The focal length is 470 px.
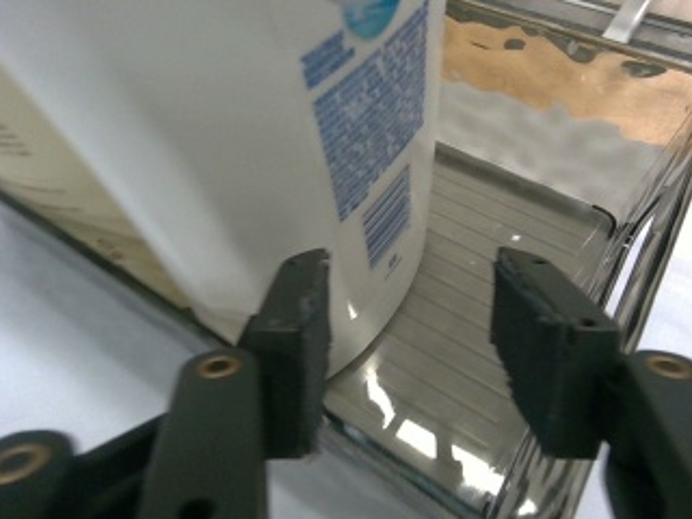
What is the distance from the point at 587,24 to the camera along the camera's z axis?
129.1 centimetres

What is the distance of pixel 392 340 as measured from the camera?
0.185 meters

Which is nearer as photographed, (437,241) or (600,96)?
(600,96)

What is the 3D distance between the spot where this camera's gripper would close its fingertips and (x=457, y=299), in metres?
0.086

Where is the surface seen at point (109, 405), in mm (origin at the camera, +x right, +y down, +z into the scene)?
(-90, 56, 183)

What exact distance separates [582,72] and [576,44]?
0.037 ft

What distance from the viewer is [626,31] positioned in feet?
4.020

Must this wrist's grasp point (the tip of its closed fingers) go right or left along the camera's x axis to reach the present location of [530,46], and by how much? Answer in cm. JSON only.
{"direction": "right", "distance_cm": 5.4}

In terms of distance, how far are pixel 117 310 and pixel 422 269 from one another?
13.1 centimetres

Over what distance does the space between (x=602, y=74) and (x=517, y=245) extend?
0.243ft

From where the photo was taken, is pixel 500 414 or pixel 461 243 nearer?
pixel 500 414

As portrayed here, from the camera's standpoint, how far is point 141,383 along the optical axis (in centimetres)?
18.6

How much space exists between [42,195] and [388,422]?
13.0 centimetres

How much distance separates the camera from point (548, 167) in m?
0.208

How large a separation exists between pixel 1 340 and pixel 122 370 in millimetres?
57

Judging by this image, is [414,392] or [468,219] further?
[468,219]

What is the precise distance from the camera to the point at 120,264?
0.126 metres

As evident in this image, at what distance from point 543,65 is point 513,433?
0.137 meters

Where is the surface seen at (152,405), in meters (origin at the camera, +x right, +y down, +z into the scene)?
(-0.073, 0.055, 0.182)

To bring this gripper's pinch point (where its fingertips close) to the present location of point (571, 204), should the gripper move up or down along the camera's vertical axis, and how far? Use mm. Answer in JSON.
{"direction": "up", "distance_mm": 32}

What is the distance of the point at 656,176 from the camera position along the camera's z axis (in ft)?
0.550

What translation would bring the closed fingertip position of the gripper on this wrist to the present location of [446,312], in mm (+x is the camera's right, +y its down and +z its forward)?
(26, 15, 77)

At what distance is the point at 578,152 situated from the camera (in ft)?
0.633

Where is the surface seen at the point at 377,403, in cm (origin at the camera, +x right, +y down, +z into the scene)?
(1.2, 5.3, 17.3)

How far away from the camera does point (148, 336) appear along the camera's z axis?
196 millimetres
